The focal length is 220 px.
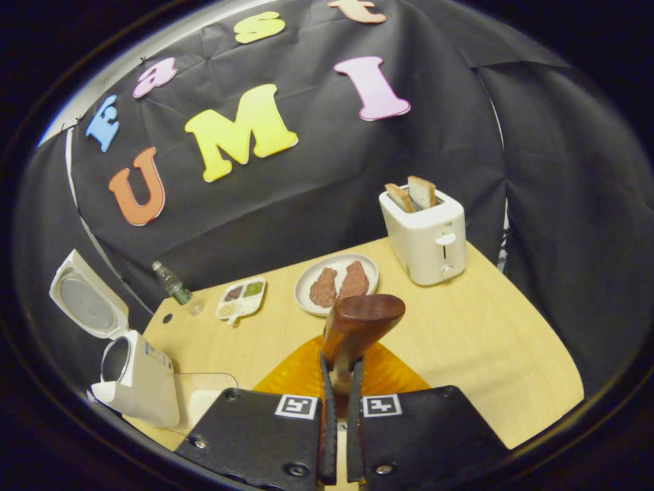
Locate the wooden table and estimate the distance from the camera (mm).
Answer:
(477, 341), 254 mm

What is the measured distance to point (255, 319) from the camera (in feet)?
1.666

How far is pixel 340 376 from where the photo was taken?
95mm

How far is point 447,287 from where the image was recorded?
1.258 ft

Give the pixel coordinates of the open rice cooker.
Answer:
(133, 372)

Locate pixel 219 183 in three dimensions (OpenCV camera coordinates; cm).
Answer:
(-37.7, -24.4, 66.9)

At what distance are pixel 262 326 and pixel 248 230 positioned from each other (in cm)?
40.4

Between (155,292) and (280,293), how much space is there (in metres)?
0.778

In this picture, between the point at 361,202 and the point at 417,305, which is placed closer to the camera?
the point at 417,305

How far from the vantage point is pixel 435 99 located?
0.523 meters

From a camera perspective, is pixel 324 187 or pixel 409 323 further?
pixel 324 187

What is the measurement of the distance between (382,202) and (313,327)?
0.348m

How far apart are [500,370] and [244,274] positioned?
0.856 meters

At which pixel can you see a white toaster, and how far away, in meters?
[426,232], 0.341 meters

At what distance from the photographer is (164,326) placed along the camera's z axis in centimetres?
60.2

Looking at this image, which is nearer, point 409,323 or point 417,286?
point 409,323

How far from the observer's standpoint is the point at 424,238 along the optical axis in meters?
0.347

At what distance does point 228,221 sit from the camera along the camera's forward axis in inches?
28.44

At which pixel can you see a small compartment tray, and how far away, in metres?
(242, 299), 0.593 metres

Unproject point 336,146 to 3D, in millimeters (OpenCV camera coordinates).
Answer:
(28, -353, 625)

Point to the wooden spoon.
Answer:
(364, 317)

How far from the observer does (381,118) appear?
576mm

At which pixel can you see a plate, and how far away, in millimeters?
(337, 284), 519 millimeters
